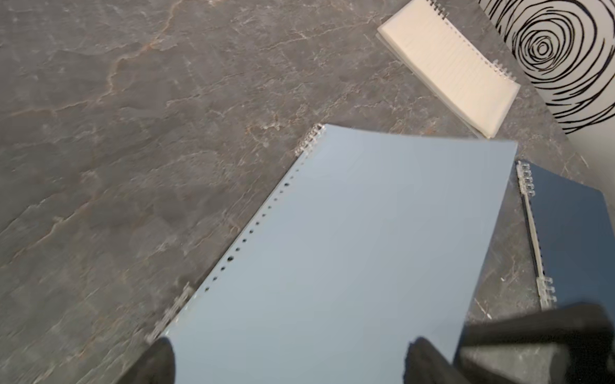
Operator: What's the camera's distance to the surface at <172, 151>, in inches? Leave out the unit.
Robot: 12.3
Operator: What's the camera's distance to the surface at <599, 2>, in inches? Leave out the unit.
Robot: 21.4
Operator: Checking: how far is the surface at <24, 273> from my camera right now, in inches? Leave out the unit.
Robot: 9.6
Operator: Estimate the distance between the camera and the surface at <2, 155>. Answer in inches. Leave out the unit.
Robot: 10.2
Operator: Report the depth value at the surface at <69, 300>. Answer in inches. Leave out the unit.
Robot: 9.8
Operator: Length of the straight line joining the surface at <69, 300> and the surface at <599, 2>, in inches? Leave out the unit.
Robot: 30.6
